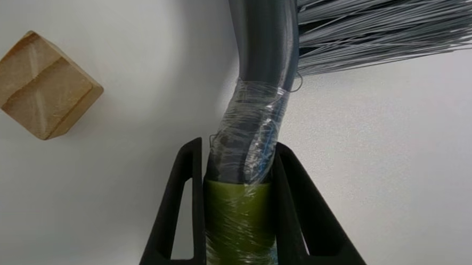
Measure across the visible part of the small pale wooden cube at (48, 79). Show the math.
Actual size ≈ 2.6 cm
Edges: (13, 119), (68, 57)
Apparent size = √((68 - 13)² + (119 - 57)²) = 83 px
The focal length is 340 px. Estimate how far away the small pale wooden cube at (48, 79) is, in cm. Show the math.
Distance from the camera = focal length · actual size / apparent size = 340 · 2.6 / 83 = 10.7 cm
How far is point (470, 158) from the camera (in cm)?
16.8
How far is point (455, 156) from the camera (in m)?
0.17
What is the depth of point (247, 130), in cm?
10.0
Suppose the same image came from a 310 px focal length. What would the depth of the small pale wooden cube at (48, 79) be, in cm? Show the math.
Distance from the camera = focal length · actual size / apparent size = 310 · 2.6 / 83 = 9.7 cm
